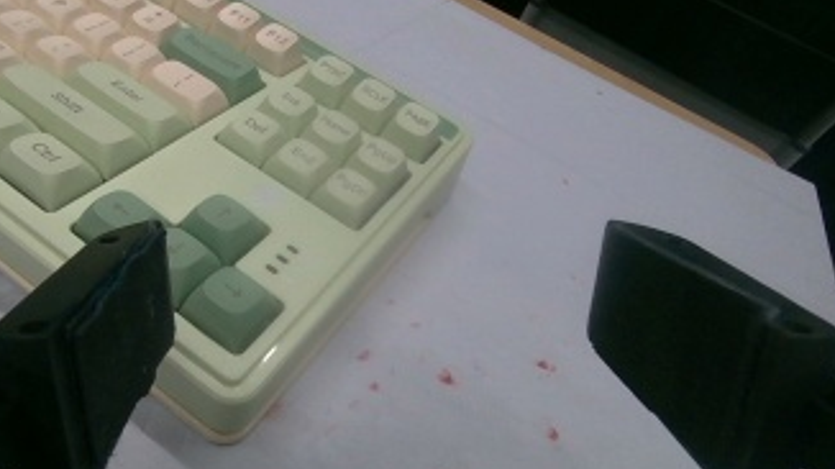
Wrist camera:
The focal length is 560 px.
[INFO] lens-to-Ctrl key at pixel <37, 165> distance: 14.9 cm.
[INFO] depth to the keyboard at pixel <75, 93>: 17.3 cm.
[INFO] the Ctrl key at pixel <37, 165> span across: 2.2 cm.
